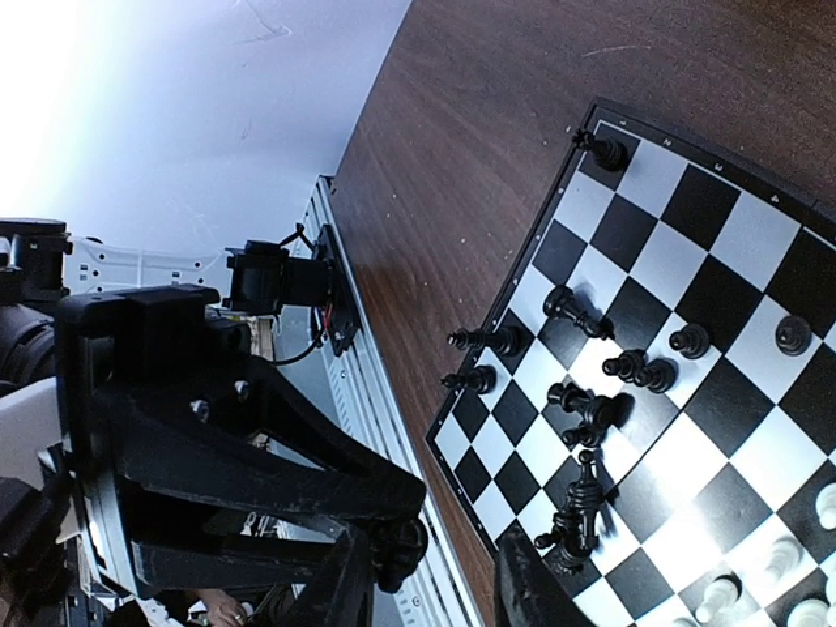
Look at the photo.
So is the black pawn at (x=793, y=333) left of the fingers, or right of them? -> Right.
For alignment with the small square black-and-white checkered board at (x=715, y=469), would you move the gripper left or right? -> Right.
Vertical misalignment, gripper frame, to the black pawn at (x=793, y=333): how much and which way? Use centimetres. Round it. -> Up 3 centimeters.
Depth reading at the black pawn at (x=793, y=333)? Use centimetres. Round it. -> 13 centimeters.
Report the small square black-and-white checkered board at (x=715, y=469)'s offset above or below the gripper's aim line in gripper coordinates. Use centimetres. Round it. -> Down 4 centimeters.
